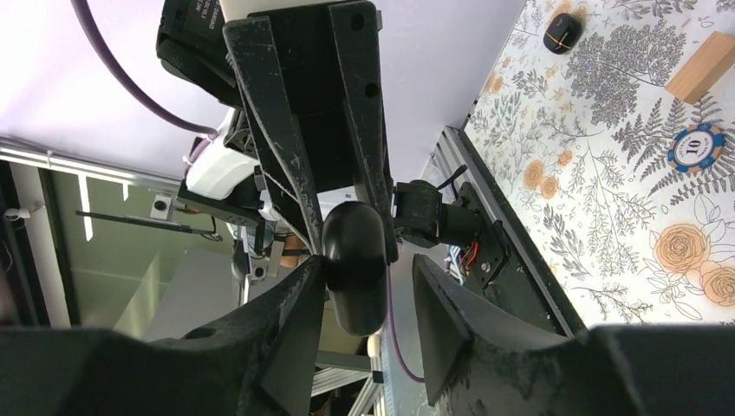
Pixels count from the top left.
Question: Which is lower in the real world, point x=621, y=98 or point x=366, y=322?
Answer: point x=621, y=98

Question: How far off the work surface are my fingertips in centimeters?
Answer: about 26.9 cm

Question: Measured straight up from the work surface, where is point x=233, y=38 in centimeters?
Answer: about 34.3 cm

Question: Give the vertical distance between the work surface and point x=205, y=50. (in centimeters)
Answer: about 37.6 cm

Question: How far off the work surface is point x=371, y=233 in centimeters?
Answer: about 27.4 cm

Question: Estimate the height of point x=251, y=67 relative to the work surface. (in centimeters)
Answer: about 33.4 cm

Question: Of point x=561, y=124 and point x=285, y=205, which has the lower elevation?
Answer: point x=561, y=124

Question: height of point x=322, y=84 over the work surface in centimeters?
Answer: about 30.0 cm

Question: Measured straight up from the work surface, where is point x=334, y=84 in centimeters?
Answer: about 29.4 cm

